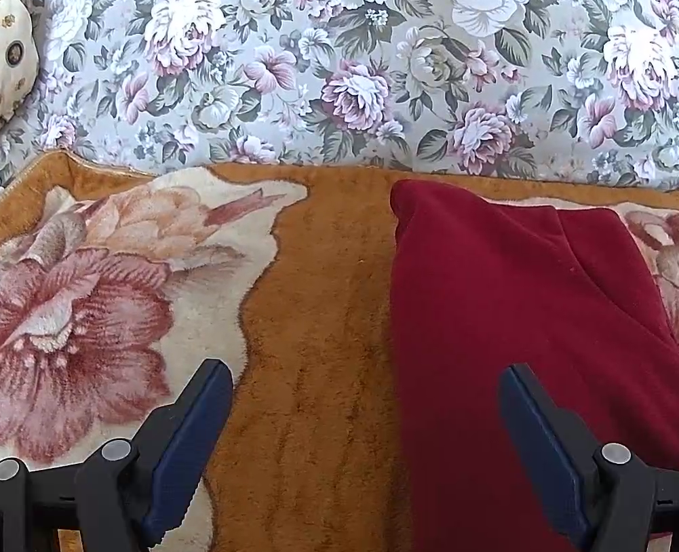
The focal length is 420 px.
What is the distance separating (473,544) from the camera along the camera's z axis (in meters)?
0.144

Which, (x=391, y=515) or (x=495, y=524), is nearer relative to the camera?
(x=495, y=524)

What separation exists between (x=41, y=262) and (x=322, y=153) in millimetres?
357

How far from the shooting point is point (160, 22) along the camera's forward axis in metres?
0.455

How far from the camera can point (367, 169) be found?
0.490 metres

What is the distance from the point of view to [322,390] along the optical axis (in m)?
0.264

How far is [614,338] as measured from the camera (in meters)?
0.196

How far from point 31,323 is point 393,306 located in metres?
0.303

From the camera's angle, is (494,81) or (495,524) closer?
(495,524)

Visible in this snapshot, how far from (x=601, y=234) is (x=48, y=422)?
0.423m

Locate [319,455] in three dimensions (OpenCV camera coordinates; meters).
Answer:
(-0.013, 0.106, 0.231)

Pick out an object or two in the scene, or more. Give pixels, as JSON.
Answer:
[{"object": "garment", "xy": [519, 358]}]

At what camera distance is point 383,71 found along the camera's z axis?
44.1 cm

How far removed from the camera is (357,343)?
0.291 metres

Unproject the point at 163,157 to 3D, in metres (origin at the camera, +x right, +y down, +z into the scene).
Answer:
(-0.245, -0.161, 0.524)

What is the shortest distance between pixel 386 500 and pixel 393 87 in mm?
419

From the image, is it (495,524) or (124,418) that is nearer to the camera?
(495,524)

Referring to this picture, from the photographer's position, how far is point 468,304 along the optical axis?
0.741 ft
